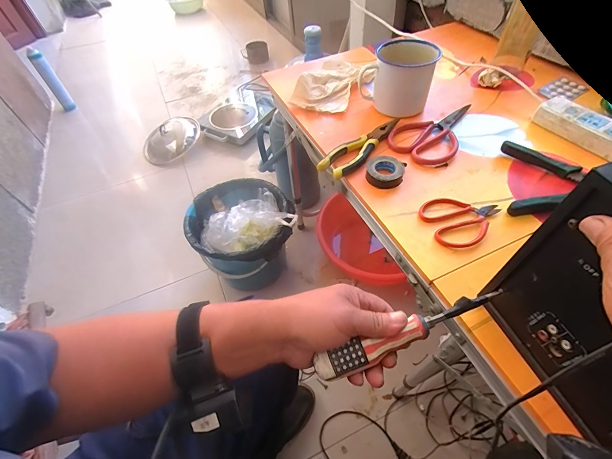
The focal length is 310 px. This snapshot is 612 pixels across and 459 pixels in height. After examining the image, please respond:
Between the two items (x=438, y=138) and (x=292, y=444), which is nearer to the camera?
(x=438, y=138)

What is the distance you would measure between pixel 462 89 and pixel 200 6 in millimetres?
2191

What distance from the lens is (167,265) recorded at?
1111 mm

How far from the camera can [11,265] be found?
1026mm

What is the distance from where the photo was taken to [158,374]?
271 millimetres

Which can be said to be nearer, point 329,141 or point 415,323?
point 415,323

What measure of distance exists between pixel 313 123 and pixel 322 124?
0.017m

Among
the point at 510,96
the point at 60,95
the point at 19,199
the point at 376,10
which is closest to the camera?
the point at 510,96

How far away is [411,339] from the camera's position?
295 millimetres

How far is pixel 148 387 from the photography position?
0.270 metres

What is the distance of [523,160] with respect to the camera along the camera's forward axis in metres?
0.465

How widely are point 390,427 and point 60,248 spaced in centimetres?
126.5

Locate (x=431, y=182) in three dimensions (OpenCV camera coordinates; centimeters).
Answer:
(18.6, -6.9, 46.0)

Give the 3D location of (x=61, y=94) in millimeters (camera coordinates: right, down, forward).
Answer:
(-1421, -786, 1800)

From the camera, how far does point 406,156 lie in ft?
1.623

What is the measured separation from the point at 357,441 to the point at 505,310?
0.584 metres

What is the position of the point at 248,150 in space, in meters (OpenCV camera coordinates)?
(-0.254, -0.351, 1.370)

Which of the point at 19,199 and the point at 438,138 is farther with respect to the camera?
the point at 19,199

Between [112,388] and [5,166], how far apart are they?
4.603 feet

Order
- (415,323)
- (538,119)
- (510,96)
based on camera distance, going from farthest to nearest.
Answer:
(510,96) → (538,119) → (415,323)

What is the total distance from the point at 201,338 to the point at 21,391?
12.4 cm

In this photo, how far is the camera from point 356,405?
2.490 ft

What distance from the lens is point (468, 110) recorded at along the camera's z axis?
21.97 inches
